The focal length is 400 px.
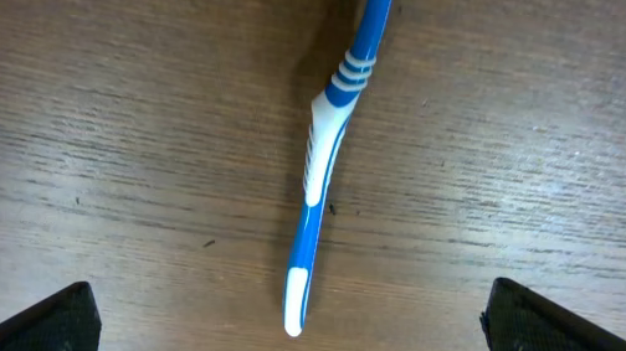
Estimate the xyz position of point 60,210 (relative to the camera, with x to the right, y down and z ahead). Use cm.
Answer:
(-9.4, 1.3, 14.6)

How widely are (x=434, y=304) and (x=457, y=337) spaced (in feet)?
0.10

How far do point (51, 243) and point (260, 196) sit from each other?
0.09 meters

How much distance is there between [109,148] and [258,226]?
0.192 ft

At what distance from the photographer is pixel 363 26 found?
100 millimetres

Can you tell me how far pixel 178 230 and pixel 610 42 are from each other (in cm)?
14.9

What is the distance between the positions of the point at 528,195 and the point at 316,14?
95 mm

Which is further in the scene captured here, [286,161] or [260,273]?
[260,273]

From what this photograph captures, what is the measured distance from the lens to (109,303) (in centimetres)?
18.1

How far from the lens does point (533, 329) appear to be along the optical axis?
0.08m

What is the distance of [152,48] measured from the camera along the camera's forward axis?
11.0 centimetres

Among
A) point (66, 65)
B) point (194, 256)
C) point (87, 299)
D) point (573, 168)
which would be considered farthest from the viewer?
point (194, 256)

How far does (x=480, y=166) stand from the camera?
0.13 meters

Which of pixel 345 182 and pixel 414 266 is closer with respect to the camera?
pixel 345 182

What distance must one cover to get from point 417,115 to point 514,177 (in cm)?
4.3

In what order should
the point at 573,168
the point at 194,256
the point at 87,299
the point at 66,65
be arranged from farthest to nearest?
1. the point at 194,256
2. the point at 573,168
3. the point at 66,65
4. the point at 87,299

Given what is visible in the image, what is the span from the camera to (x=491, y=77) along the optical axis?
11.5 cm

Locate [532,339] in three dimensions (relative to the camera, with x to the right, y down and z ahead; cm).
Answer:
(4.3, 3.2, 8.1)

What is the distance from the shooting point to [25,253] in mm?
161

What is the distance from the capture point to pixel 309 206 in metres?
0.13

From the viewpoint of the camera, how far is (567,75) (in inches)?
4.52

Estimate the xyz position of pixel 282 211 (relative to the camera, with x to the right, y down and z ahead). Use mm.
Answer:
(-11, 13, 146)
